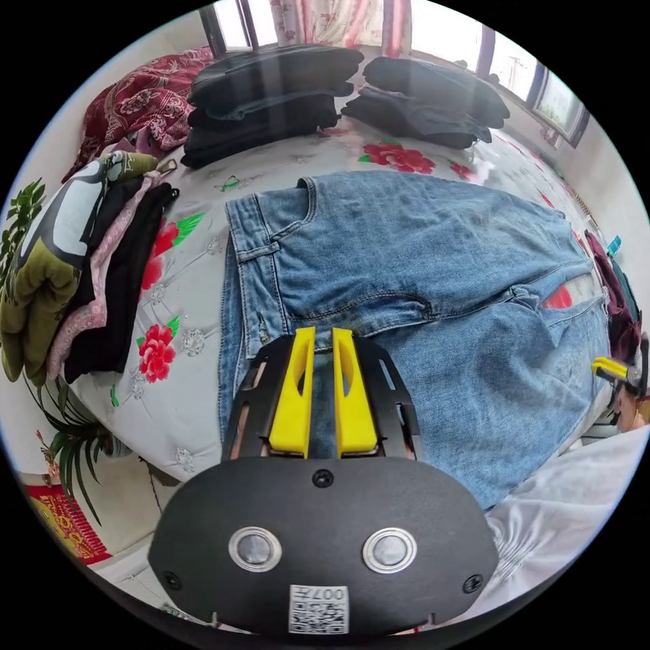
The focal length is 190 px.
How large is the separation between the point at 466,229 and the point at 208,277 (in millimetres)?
366

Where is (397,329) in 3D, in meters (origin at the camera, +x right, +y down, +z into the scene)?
(0.069, -0.001, 0.179)

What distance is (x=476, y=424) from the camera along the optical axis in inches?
5.64

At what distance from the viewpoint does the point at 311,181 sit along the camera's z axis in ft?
0.658

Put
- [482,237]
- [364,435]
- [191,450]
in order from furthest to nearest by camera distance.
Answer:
1. [482,237]
2. [191,450]
3. [364,435]

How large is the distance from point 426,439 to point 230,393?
200 millimetres

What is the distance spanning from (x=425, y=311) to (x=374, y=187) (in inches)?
7.47

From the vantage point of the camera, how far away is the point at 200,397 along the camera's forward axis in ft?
0.592

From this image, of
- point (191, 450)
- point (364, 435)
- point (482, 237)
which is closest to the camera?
point (364, 435)

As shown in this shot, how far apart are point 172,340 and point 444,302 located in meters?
0.329

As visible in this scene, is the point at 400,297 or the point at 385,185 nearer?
the point at 400,297

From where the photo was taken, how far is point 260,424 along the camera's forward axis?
0.215ft

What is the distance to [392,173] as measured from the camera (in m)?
0.237

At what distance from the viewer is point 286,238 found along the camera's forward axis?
20.2cm

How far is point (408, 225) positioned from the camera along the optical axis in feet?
0.682

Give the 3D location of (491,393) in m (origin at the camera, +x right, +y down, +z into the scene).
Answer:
(0.179, 0.069, 0.152)

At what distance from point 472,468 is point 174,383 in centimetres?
35.9

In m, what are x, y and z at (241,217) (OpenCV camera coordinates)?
(-0.109, -0.144, 0.203)

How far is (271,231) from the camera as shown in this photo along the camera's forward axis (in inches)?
8.10

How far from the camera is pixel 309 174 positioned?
269 millimetres

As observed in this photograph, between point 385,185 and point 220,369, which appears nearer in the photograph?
point 220,369

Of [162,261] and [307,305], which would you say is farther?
[162,261]

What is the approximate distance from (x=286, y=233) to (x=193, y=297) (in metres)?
0.149
